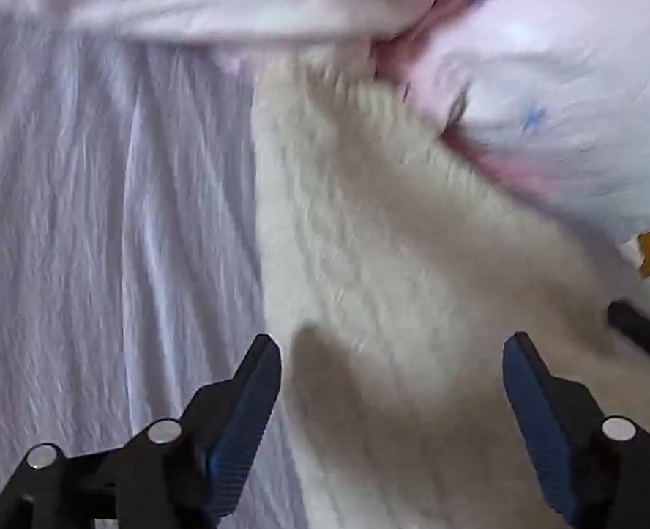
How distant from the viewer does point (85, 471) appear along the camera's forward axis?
7.1cm

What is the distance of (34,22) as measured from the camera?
5.93 inches

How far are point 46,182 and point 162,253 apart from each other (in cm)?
5.1

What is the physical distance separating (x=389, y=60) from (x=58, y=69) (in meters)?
0.214

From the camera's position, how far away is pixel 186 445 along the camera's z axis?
7.6 centimetres

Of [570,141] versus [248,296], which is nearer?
[248,296]

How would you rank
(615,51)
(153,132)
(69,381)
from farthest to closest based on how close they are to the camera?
(615,51)
(153,132)
(69,381)

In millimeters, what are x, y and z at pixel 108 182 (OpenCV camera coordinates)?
(-81, -29, 153)

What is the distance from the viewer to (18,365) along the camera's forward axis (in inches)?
4.33

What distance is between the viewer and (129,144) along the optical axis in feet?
0.535

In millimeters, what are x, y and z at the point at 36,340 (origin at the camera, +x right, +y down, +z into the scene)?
(-89, 24, 117)

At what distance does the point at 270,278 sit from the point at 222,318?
0.027 meters

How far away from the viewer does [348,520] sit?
14.3 centimetres

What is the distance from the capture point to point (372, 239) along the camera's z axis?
184mm

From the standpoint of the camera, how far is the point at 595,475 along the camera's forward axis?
62mm

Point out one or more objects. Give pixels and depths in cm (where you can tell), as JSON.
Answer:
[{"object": "cream knit sweater", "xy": [397, 310]}, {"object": "lilac sheet", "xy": [30, 231], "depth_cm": 12.8}]

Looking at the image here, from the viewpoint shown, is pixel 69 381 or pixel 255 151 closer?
pixel 69 381

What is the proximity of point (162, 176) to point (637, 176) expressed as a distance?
432 millimetres
